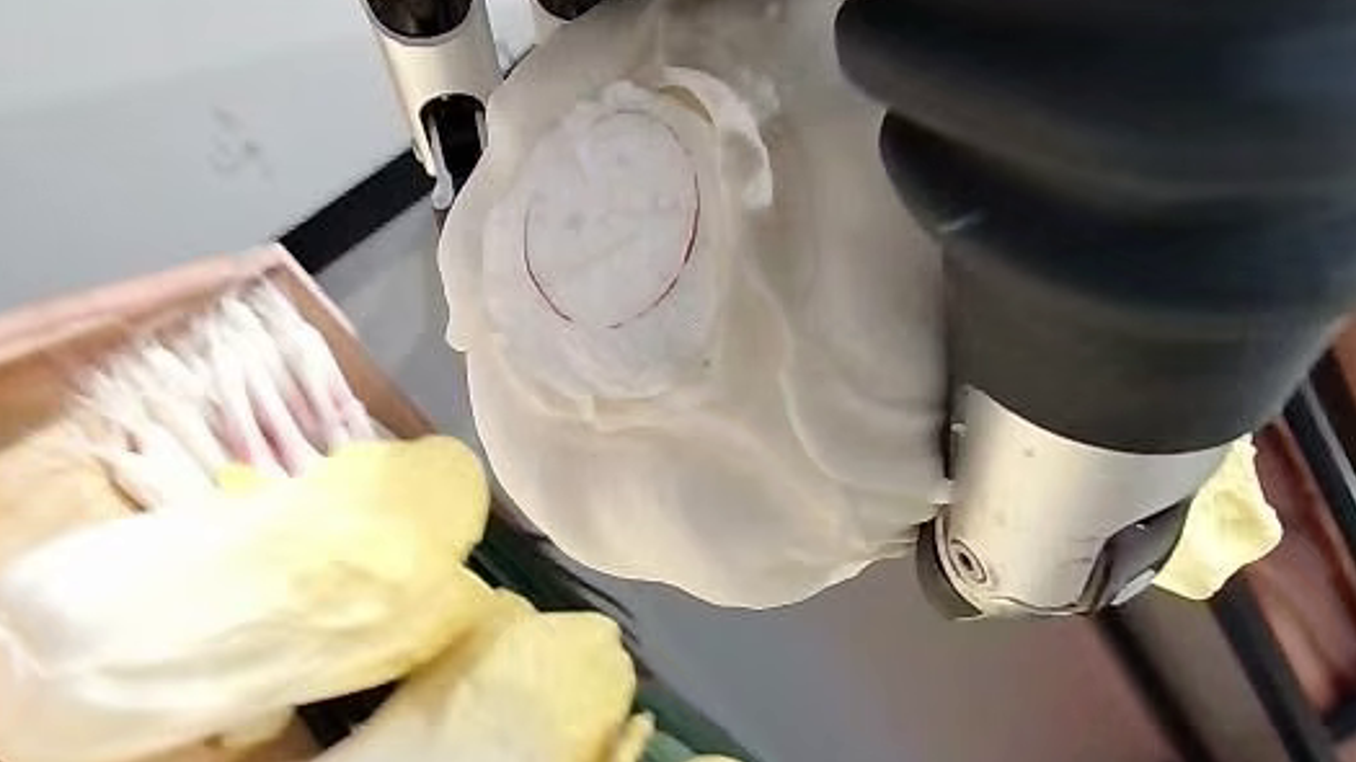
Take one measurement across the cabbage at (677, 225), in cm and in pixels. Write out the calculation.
Actual size ≈ 8.0 cm
Edges: (628, 0), (761, 609)
Size in pixels = sqrt((761 - 628)^2 + (609 - 0)^2) = 623 px
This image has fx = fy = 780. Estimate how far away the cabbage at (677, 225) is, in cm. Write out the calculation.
Depth = focal length * actual size / size in pixels = 780 * 8.0 / 623 = 10.0 cm
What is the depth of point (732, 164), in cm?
8.7
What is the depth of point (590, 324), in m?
0.094
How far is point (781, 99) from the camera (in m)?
0.089
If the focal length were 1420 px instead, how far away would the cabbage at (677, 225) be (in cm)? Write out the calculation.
Depth = focal length * actual size / size in pixels = 1420 * 8.0 / 623 = 18.2 cm
